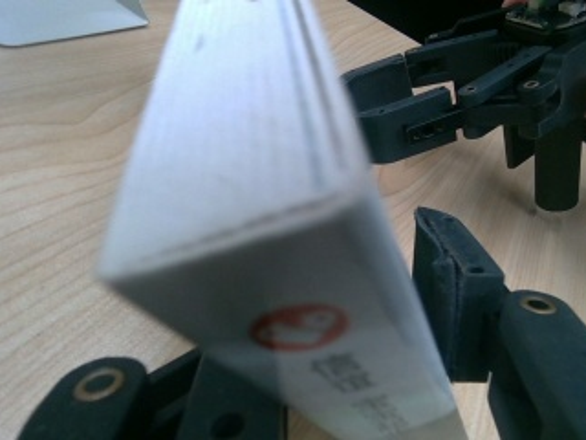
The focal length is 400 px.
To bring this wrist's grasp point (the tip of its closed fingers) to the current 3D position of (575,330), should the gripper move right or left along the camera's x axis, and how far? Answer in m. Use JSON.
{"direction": "right", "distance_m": 0.025}

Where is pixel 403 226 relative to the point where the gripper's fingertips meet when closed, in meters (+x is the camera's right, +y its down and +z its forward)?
(0.036, -0.004, 0.083)

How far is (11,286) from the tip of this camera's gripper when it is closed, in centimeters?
10.2

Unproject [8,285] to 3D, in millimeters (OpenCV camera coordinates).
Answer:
(-83, 19, 123)

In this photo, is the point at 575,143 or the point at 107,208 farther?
the point at 575,143

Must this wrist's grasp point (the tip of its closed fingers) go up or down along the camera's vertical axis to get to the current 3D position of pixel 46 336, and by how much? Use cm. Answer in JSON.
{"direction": "down", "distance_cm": 2.5}

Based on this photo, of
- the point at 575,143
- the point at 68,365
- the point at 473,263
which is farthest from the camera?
the point at 575,143

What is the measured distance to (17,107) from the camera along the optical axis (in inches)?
6.78

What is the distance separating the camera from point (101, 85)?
0.652 ft

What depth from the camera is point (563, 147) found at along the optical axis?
19.7 cm

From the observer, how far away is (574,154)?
0.653ft

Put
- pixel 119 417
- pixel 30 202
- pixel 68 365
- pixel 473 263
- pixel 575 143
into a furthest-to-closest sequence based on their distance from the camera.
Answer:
pixel 575 143 → pixel 30 202 → pixel 68 365 → pixel 473 263 → pixel 119 417

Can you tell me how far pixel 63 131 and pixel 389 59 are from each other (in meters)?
0.162

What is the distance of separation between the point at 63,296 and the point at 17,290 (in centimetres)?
1.2

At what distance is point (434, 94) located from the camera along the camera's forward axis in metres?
0.154

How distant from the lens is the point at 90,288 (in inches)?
5.07

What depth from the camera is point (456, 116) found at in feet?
0.509

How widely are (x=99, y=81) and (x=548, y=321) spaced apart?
0.211 meters

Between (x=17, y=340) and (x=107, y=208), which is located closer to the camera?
(x=17, y=340)

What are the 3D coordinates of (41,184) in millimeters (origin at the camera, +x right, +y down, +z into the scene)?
(-90, -13, 150)

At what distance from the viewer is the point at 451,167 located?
25.0 cm

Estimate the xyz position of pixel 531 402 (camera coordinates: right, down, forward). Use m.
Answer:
(0.036, 0.028, 0.057)

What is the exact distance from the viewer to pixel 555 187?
0.693 ft

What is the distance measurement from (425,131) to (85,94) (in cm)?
15.4

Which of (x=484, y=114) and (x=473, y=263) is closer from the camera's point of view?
(x=473, y=263)

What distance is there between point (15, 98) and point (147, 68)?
0.216 ft

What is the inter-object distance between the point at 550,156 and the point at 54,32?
0.883 ft
